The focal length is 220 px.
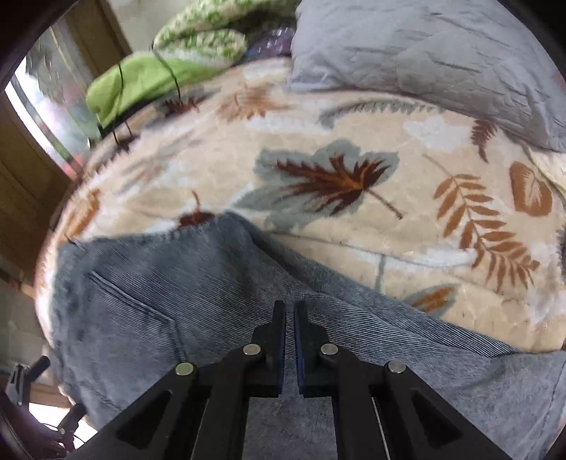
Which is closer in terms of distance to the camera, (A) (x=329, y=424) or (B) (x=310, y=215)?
(A) (x=329, y=424)

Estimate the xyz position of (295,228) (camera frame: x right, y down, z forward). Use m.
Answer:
(0.007, -0.017, 0.167)

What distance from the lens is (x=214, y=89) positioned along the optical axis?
356mm

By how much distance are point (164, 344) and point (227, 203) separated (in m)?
0.136

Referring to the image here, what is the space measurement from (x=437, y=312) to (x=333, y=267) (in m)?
0.088

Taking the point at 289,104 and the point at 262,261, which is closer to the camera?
the point at 262,261

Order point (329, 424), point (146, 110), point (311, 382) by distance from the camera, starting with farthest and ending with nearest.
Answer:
point (146, 110) > point (329, 424) > point (311, 382)

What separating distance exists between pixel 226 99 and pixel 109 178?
0.861ft

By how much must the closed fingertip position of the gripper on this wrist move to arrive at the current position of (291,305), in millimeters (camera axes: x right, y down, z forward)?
(2, -2, 3)

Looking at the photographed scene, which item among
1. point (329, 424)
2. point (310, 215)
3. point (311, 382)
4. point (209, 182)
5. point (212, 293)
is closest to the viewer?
point (311, 382)

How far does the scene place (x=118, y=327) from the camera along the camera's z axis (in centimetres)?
12.3

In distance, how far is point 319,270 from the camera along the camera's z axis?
14.3 cm

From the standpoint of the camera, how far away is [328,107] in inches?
10.36

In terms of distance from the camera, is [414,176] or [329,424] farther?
[414,176]

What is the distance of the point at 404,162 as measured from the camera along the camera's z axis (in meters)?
0.196

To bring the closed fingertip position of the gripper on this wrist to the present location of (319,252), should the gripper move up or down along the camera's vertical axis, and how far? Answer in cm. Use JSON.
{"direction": "up", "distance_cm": 3.5}

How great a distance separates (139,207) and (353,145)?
0.829 feet

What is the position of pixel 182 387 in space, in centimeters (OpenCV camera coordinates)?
(-3.2, 4.3, 5.1)

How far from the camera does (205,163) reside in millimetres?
235

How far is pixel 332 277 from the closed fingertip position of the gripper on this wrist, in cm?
3.6

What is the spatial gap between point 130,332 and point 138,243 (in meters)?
0.082

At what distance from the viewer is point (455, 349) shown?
0.102 metres

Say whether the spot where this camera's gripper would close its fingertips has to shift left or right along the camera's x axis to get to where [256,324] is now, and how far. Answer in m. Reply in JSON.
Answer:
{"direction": "left", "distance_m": 0.020}

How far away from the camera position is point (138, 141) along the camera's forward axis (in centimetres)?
33.3

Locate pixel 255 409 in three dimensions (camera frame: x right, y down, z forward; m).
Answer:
(-0.019, 0.097, 0.106)

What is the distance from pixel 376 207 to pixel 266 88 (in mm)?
317

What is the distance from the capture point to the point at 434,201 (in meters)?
0.170
